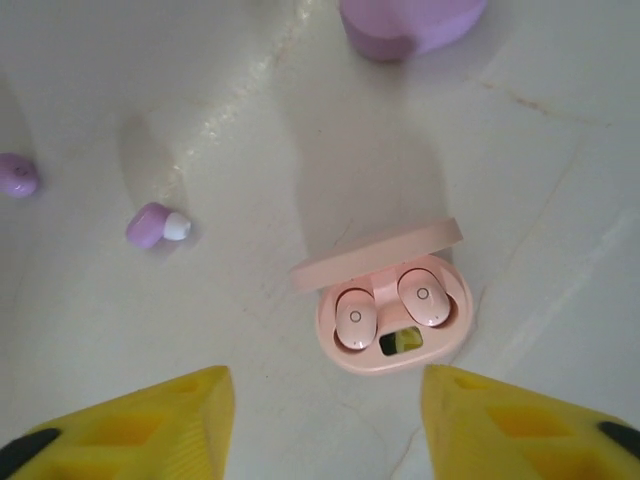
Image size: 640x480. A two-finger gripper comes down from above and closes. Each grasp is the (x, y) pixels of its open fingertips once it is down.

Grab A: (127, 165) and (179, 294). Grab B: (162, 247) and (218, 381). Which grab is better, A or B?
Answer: A

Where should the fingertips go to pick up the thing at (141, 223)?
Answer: [[153, 180], [172, 267]]

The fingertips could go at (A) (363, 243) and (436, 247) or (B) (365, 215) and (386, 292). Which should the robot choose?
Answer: B

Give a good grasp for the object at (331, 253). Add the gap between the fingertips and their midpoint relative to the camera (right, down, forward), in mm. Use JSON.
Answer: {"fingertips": [[356, 210], [386, 297]], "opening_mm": 33, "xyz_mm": [18, 5, 144]}

